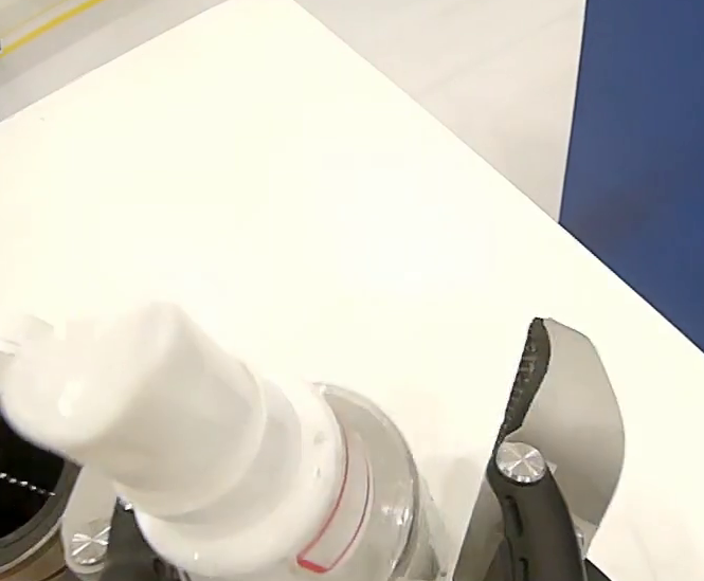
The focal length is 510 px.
What's the range from the camera to the point at (68, 93)? In centimetres, please. Round it. Digits only.
=> 39
From the camera, how far is the point at (678, 399)? In centimetres, please. Round it. Digits only.
=> 16
Can you see whether the point at (700, 573) or the point at (629, 427) is farther from the camera?
=> point at (629, 427)
How far off is the point at (68, 93) from the point at (446, 369)? In centimetres, please. Round it. Digits only.
=> 36
in the picture how much farther away the point at (17, 189) is than the point at (446, 369)
In centimetres, please. Round it. Digits only.
=> 15
Estimate the distance between the camera and the point at (563, 237). In centimetres, please. Round it. Digits only.
=> 21
Say how far the point at (629, 427) is from the point at (17, 189). In centimetres, please. Round it. Digits only.
=> 37
